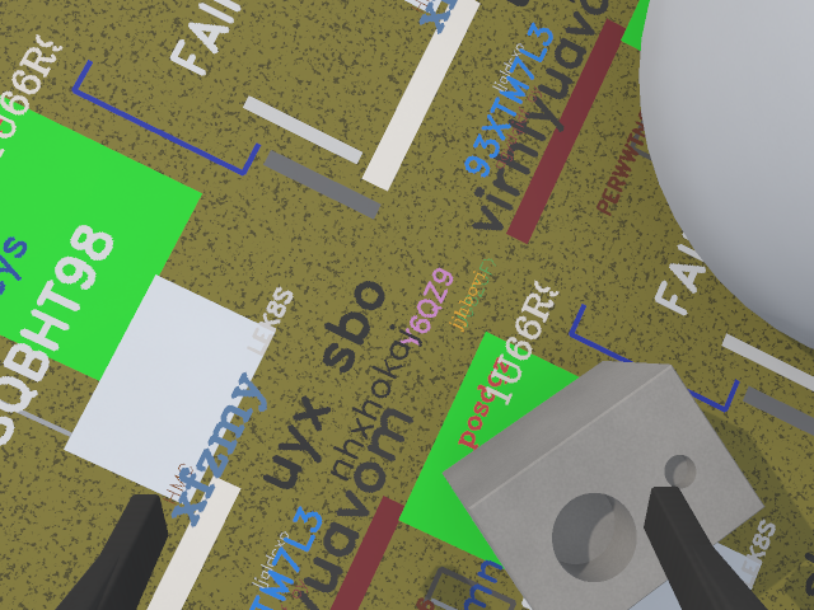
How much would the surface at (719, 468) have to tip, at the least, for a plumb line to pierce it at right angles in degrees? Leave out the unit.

0

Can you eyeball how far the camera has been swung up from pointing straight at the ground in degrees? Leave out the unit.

6

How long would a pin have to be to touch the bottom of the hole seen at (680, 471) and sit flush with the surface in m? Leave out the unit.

0.004

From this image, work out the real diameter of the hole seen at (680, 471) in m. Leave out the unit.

0.008

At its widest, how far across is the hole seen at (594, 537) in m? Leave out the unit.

0.022

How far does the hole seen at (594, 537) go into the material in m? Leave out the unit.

0.013

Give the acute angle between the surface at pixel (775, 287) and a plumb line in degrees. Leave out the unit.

14

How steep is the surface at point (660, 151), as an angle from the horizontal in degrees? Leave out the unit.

75

